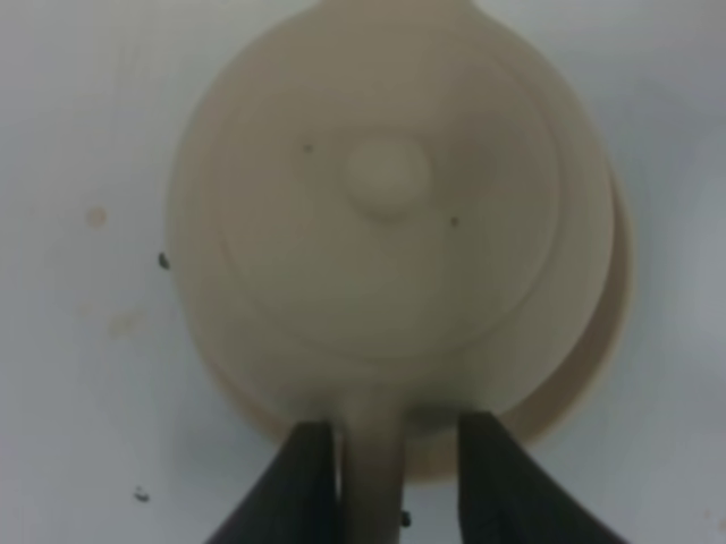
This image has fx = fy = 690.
Determine whether the brown teapot at (391, 198) is located at a distance greater than 30 cm from the camera. Yes or no?
Answer:
no
Give me the range from the camera to the loop handle at (374, 455).
Answer:
12.2 cm
Which is nearer to the camera, would you say: the surface at (94, 88) or the surface at (410, 82)?
Answer:
the surface at (410, 82)
Am I right that the surface at (183, 397) is closer to the camera than the surface at (253, 262), or not? Yes or no?
Answer:
no
